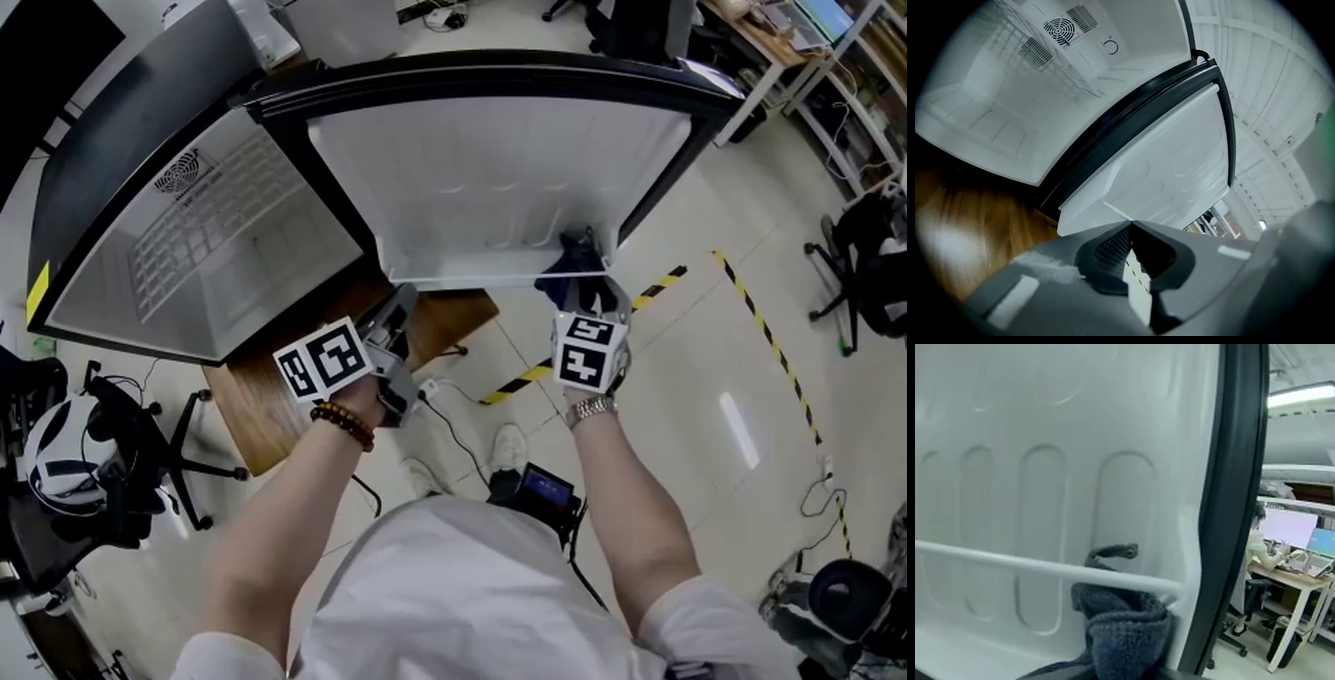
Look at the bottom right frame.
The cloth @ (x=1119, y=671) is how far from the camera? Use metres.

0.075 m

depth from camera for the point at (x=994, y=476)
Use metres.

0.143 m

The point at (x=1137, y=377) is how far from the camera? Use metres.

0.132 m

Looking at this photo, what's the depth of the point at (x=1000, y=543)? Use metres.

0.143 m

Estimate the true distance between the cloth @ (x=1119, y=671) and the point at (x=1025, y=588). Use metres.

0.102 m

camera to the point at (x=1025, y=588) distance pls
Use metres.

0.141 m

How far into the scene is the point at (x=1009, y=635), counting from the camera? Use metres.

0.142 m

